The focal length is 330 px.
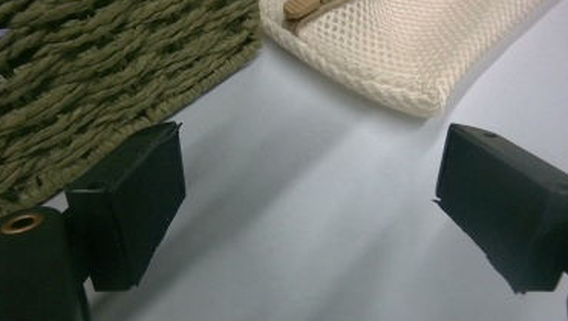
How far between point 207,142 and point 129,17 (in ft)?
0.171

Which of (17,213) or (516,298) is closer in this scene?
(17,213)

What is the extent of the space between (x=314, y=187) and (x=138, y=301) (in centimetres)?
7.0

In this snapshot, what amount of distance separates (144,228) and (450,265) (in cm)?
10.0

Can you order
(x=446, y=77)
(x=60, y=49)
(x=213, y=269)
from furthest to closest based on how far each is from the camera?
(x=446, y=77), (x=213, y=269), (x=60, y=49)

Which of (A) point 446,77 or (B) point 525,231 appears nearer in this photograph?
(B) point 525,231

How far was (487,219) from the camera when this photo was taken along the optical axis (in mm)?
80

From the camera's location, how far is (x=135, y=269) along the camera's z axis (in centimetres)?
7.4

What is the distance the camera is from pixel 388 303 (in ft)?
0.353

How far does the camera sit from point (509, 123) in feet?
0.474

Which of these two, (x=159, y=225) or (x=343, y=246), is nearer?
(x=159, y=225)

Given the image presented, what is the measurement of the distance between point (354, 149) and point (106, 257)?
0.096 meters

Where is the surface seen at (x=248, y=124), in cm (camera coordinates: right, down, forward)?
(-1.5, -1.5, 13.9)

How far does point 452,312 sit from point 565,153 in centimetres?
8.9

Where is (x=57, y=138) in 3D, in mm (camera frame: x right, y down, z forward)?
(-72, -7, 106)

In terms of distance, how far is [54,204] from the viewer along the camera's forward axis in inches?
4.56

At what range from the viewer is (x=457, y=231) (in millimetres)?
120

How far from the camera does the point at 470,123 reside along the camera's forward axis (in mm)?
144

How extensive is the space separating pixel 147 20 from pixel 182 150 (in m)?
0.049

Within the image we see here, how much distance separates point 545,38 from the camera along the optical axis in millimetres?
173

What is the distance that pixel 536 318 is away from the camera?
107 mm

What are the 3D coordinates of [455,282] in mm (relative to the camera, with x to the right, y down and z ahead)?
(58, 41, 111)

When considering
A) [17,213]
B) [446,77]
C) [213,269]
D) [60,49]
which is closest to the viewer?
[17,213]
